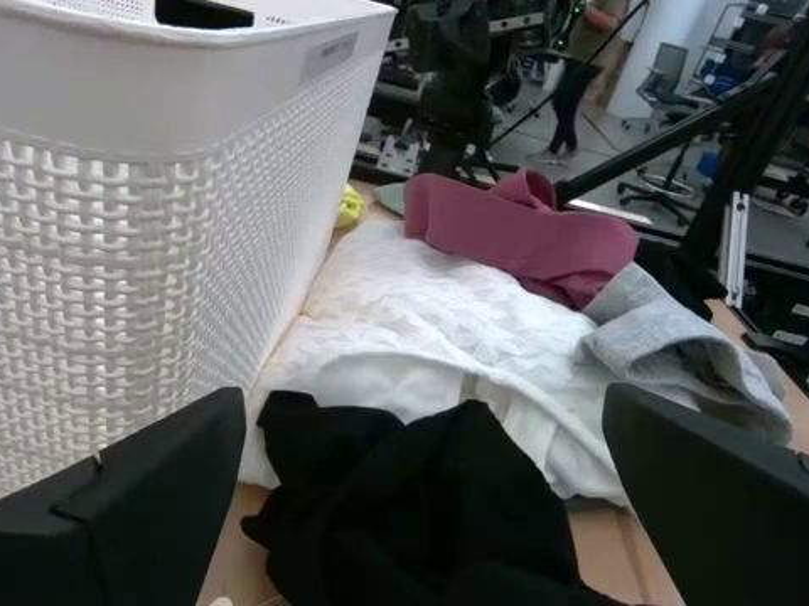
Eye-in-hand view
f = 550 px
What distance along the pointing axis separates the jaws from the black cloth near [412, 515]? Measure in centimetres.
9 cm ahead.
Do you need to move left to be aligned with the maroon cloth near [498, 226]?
nope
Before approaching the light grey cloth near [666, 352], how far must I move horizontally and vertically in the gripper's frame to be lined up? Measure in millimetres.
Move the gripper 137 mm to the right and 58 mm down.
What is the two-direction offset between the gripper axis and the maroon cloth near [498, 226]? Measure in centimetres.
In the tool frame, pointing the fingers straight at the maroon cloth near [498, 226] calls for a shift of 9 cm to the right and 3 cm down.
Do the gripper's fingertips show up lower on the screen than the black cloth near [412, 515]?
Nope.
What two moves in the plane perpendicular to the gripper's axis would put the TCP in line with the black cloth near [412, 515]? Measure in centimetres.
The alignment correction needed for the black cloth near [412, 515] in the end effector's frame is 1 cm to the right and 10 cm down.
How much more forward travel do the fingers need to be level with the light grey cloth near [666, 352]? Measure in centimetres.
I'd say 15 cm.
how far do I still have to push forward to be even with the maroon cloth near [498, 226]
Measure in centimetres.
Approx. 35 cm.
